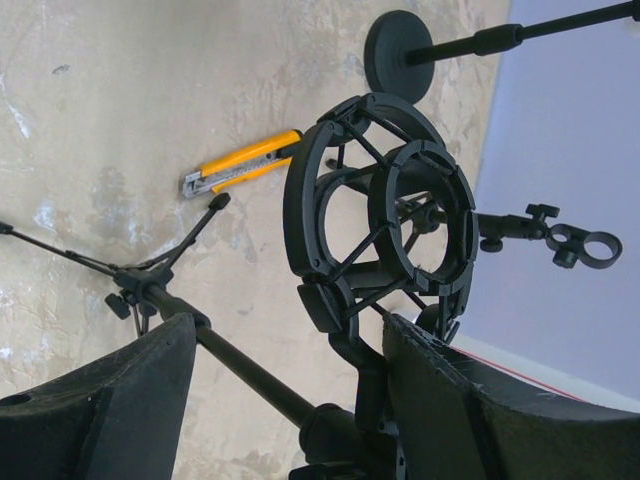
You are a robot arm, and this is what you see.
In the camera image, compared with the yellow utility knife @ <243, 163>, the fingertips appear lower.
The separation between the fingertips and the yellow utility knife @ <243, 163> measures 289 mm.
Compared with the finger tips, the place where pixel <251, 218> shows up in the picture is higher.
